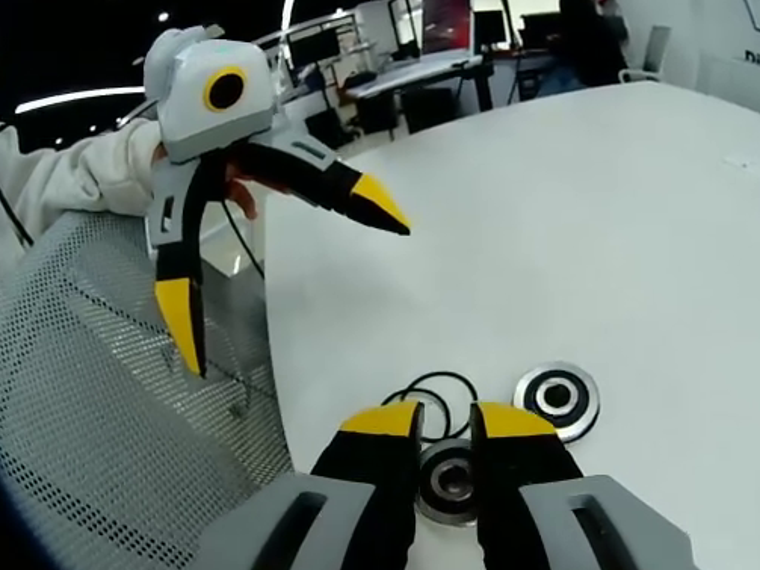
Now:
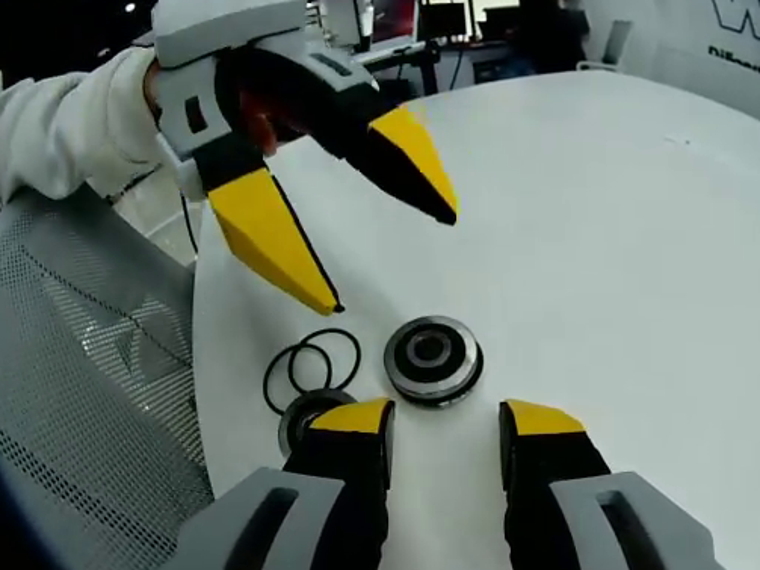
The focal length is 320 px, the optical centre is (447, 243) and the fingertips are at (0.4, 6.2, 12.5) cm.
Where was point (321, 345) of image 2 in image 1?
[433, 389]
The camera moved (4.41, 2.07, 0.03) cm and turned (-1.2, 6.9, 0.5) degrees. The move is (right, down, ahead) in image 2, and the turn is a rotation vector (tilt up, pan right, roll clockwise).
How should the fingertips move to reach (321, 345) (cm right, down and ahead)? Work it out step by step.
Same point in image 1: (433, 389)
Lens distortion: too large to triangulate
Depth ≈ 16.6 cm
Right of the camera ≈ -7.2 cm
Down from the camera ≈ 5.8 cm
From the fingertips = (right, down, depth) - fingertips = (-7.2, 5.8, 16.6) - (0.4, 6.2, 12.5) = (-7.6, -0.4, 4.1) cm
Between the fingers? no
